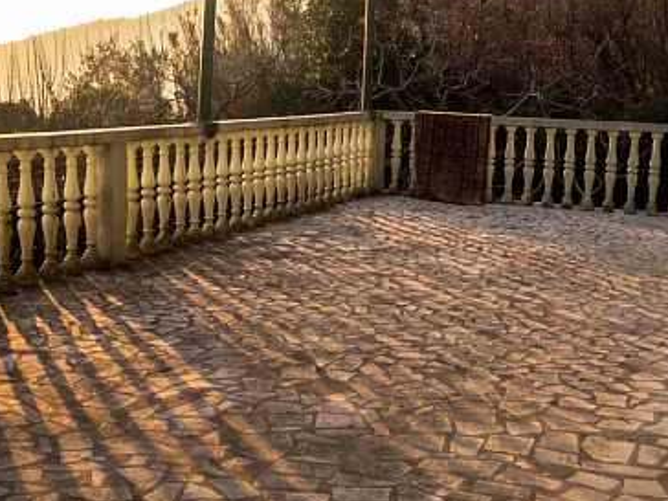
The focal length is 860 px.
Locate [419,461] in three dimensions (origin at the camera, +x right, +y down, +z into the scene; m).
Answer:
(0.31, 0.76, 3.15)

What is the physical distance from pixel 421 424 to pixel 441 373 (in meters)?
0.63

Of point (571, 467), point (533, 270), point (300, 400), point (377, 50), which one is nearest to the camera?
point (571, 467)

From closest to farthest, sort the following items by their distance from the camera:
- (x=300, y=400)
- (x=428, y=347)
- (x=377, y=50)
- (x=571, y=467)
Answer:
(x=571, y=467) < (x=300, y=400) < (x=428, y=347) < (x=377, y=50)

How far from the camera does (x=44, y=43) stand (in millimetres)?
14776

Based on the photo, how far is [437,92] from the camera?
1249 centimetres

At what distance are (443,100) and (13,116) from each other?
7038 mm

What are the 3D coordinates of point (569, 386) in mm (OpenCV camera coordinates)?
(1081, 620, 3959)

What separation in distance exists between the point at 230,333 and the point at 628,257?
3707mm

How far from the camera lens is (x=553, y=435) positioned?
3403 mm

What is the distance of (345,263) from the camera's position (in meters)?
6.39

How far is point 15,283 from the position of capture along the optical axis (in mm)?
5364

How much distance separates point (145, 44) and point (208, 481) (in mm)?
12962

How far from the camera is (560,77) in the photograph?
12.1m

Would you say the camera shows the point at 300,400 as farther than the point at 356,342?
No

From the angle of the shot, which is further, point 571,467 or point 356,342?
point 356,342

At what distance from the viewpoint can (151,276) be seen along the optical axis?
19.3 ft

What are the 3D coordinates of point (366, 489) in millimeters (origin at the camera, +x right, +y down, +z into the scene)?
(109, 795, 2935)

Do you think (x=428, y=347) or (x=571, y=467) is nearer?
(x=571, y=467)

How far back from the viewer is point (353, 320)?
194 inches

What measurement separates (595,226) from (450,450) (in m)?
5.57

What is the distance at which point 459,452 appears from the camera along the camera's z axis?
3.24 meters

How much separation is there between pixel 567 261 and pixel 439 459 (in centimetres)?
385
